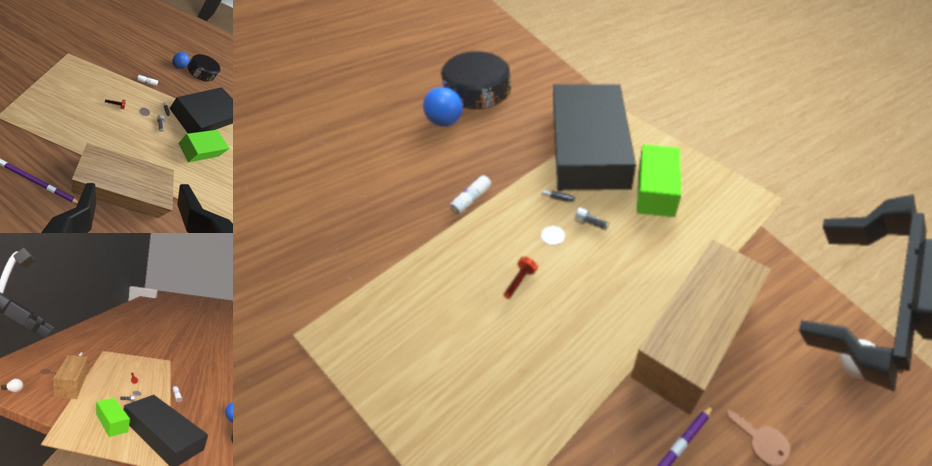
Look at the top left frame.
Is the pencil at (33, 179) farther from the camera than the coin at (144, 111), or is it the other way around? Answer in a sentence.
Of the pencil at (33, 179) and the coin at (144, 111), the camera is farther from the coin.
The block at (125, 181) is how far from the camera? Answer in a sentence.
The range from the camera to the block at (125, 181) is 9.4 in.
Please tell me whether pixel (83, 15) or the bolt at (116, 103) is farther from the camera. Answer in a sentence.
Of the pair pixel (83, 15) and the bolt at (116, 103), the one farther out is pixel (83, 15).
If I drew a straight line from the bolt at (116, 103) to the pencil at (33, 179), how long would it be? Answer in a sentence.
The actual distance between the bolt at (116, 103) and the pencil at (33, 179) is close to 7.8 in.
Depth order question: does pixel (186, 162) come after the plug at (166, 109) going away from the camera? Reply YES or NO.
NO
